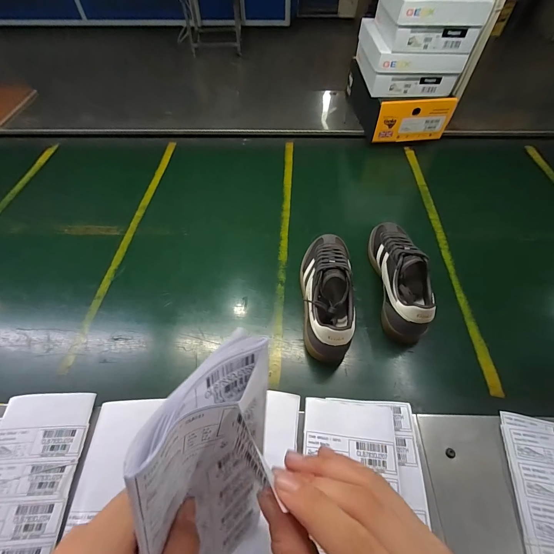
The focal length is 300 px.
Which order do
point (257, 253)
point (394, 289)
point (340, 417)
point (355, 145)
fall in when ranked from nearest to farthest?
point (340, 417) → point (394, 289) → point (257, 253) → point (355, 145)

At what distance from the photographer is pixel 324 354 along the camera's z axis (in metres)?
0.491

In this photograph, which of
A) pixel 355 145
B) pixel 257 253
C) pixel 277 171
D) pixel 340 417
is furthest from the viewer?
pixel 355 145

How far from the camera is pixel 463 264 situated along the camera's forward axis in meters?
0.788

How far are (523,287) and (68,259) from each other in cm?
97.4

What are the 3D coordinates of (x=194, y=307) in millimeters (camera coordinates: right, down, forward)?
(-157, 57, 561)

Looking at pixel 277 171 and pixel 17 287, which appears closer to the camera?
pixel 17 287

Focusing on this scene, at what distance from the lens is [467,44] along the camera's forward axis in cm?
67.3

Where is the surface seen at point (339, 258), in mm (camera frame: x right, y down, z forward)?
(109, -32, 519)

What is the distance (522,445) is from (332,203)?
0.712m

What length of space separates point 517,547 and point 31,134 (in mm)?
1443

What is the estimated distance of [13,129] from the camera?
924 millimetres

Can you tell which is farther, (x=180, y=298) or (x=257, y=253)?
(x=257, y=253)

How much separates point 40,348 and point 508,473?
73.6 centimetres

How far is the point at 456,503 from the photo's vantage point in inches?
15.24

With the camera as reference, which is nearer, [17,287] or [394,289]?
[394,289]

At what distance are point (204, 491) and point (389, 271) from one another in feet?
1.406

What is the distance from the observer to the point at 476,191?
102.9 cm

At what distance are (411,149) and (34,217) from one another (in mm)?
1003

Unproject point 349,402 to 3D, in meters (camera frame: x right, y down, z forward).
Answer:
(0.103, 0.179, 0.422)

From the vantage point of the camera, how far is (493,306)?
694 mm

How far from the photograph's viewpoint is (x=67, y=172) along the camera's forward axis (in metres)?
0.819

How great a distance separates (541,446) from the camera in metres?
0.387
